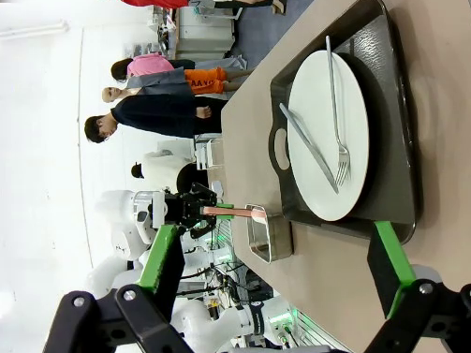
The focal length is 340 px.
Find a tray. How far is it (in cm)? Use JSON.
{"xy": [365, 37], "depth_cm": 42.1}
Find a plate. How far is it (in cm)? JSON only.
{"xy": [311, 106], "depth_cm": 55.3}
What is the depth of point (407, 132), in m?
0.349
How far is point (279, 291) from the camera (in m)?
0.818
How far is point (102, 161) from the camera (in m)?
4.527
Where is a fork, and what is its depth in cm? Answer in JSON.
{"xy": [344, 154], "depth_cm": 46.9}
